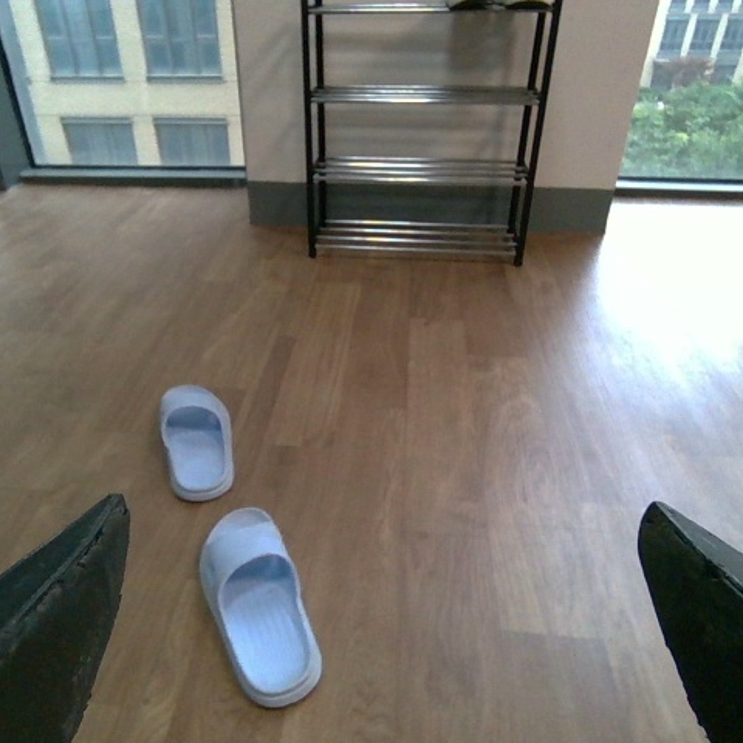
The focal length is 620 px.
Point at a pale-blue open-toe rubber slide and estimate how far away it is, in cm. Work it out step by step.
Position in the image: (249, 581)
Edge pixels: (218, 625), (301, 592)
Span in the image = sqrt((301 - 218)**2 + (625 - 592)**2) = 89 px
Actual span ~ 9.1 cm
Distance from the camera = focal length * actual span / span in the image = 620 * 9.1 / 89 = 63.4 cm
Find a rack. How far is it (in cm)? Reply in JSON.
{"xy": [500, 239], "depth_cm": 152.2}
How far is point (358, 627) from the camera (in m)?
0.645
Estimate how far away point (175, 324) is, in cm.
120.0
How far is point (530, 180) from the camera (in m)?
1.378
